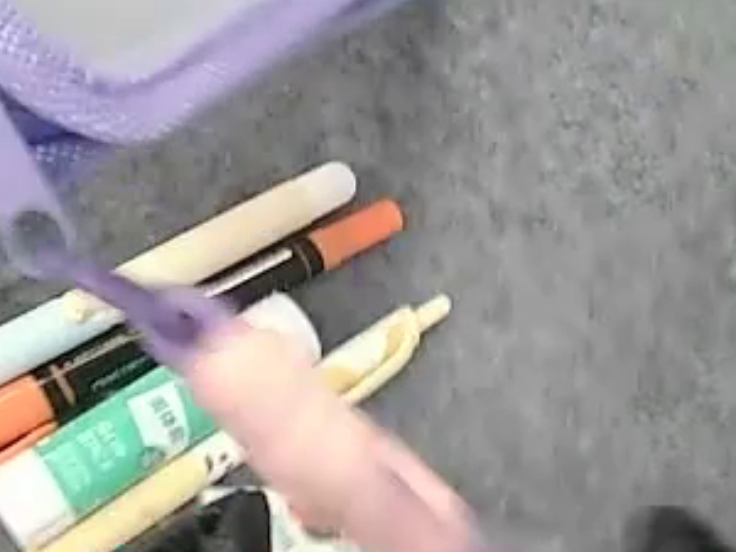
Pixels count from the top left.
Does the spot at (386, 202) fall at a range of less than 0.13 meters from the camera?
No

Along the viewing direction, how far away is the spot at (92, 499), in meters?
0.238 meters

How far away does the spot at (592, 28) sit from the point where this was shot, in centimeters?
32.8 centimeters

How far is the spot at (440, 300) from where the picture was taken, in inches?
11.3 inches

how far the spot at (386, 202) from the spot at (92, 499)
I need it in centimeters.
10.4 centimeters

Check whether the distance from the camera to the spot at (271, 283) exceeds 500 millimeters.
No

